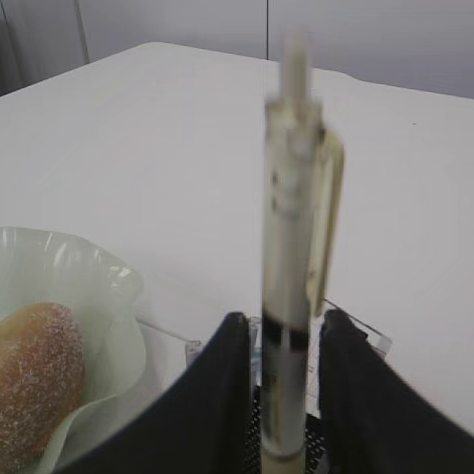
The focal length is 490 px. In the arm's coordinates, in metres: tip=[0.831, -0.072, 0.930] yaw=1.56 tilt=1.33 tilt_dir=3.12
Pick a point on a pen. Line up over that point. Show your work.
Pen: pixel (291, 252)
Where the gripper would land: (281, 325)
Error right in the picture ≈ 0.001 m
Error up in the picture ≈ -0.005 m (as if seen from straight overhead; perspective puts the point's pixel above the landing spot)
Picture right, in the arm's axes = (cos(yaw), sin(yaw)) = (cos(1.56), sin(1.56)) = (0.011, 1.000)
Picture up, in the arm's axes = (-sin(yaw), cos(yaw)) = (-1.000, 0.011)
Move = error right × picture right + error up × picture up = 0.001 × (0.011, 1.000) + (-0.005) × (-1.000, 0.011) = (0.005, 0.001) m
Goal = tip + move = (0.831, -0.072) + (0.005, 0.001) = (0.836, -0.071) m
Length of the move = √(0.005² + 0.001²) = 0.005 m
Lined up before the move (within 0.02 m)? 0.005 < 0.02, so yes
